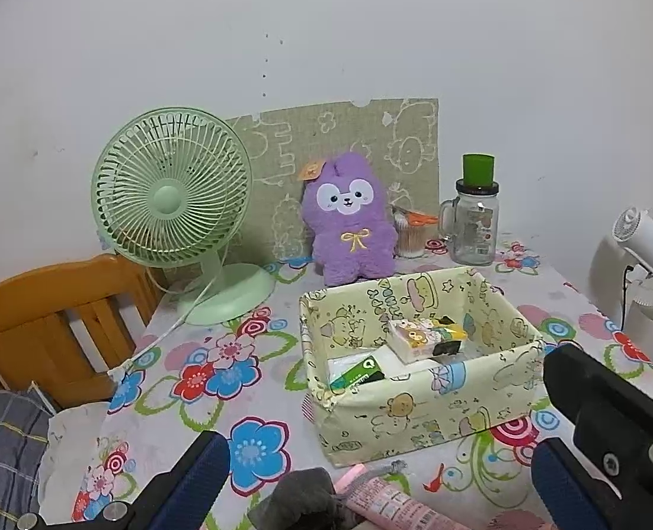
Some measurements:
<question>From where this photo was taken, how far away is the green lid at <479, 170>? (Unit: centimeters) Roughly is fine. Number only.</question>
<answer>53</answer>
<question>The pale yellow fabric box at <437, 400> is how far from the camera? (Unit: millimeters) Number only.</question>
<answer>250</answer>
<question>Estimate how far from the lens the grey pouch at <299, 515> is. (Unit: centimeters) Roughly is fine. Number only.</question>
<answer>21</answer>
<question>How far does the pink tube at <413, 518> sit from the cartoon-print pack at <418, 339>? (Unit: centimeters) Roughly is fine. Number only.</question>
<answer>18</answer>
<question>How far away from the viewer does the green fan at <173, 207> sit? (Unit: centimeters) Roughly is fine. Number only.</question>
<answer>42</answer>
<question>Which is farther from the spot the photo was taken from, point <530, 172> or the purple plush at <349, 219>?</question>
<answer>point <530, 172></answer>
